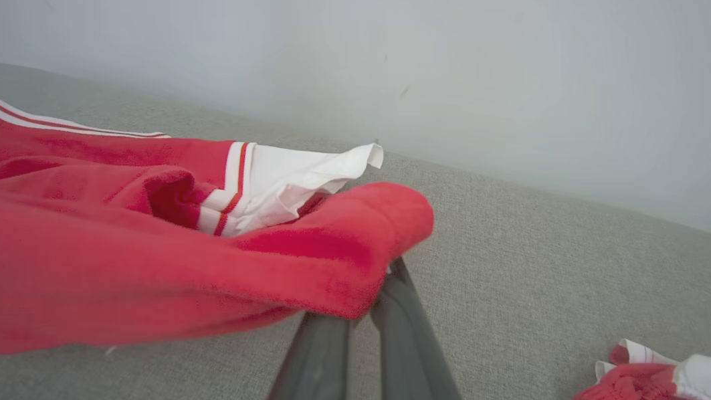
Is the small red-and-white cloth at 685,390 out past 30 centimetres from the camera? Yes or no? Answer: No.
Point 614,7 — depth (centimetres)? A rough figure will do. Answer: ~29 centimetres.
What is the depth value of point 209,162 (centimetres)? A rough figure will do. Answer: ~26 centimetres.
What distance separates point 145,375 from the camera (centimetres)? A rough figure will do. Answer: ~18 centimetres.
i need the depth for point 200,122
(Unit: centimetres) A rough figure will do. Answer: ~36 centimetres.
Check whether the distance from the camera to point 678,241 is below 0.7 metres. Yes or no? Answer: Yes.
